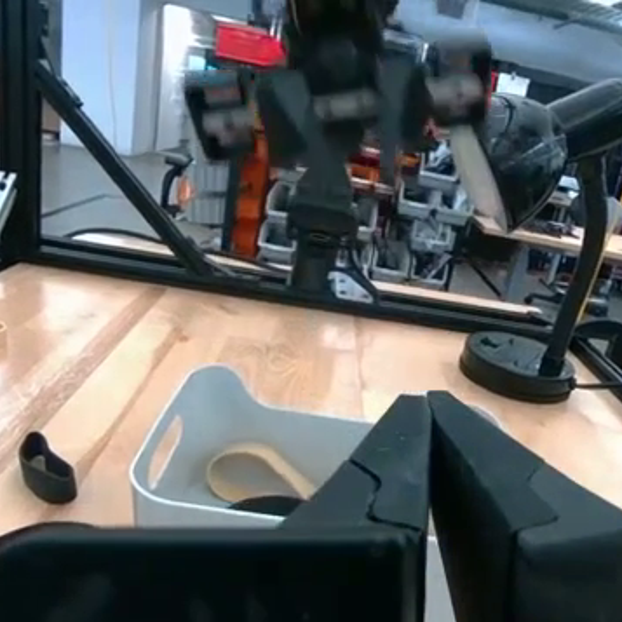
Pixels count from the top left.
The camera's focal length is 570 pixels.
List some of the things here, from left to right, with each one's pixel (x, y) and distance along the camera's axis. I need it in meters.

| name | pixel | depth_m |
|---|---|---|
| white plastic bin | [394, 265] | 2.382 |
| white plastic bin | [415, 202] | 2.296 |
| white plastic bin | [425, 236] | 2.322 |
| white plastic bin | [425, 178] | 2.204 |
| white plastic bin | [438, 279] | 2.378 |

